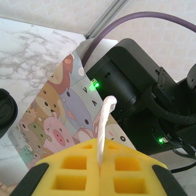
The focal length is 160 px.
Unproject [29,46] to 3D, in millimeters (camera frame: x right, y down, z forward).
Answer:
(-210, -157, 485)

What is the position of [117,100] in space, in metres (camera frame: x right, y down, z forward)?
(0.019, 0.002, 0.154)

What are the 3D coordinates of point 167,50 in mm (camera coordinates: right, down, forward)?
(260, -176, 591)

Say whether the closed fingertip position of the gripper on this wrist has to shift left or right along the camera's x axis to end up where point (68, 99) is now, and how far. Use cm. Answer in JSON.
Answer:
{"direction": "left", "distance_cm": 3.4}

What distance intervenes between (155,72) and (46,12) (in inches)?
21.35

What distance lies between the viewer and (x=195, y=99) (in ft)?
0.404

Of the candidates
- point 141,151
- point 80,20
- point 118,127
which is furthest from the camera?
point 80,20

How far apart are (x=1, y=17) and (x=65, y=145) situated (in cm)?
48.3

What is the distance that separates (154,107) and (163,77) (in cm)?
3.9

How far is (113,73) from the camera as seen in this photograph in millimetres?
149

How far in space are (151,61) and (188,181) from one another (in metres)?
0.185

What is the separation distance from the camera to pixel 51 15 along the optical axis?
0.576 m

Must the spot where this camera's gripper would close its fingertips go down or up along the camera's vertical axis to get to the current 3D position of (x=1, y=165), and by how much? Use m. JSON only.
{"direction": "down", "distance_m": 0.096}

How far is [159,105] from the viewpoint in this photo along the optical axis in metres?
0.139

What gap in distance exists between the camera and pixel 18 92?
0.390 m

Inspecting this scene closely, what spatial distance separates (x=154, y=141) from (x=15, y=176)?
27.7 cm

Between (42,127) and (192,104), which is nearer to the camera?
(192,104)

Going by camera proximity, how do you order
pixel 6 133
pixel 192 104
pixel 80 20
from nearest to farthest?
1. pixel 192 104
2. pixel 6 133
3. pixel 80 20

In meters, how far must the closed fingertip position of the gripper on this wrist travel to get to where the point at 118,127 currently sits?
0.055

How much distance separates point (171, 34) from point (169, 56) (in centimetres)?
7.7

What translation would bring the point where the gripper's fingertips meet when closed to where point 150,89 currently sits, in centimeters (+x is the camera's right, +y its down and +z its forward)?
(4.4, -3.7, 4.4)

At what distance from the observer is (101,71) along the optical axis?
150 mm

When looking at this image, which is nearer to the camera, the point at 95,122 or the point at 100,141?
the point at 100,141

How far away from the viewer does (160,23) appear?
592 millimetres

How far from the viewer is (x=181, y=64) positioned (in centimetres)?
56.7

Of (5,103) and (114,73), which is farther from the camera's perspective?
(5,103)

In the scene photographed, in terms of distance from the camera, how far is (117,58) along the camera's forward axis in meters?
0.143
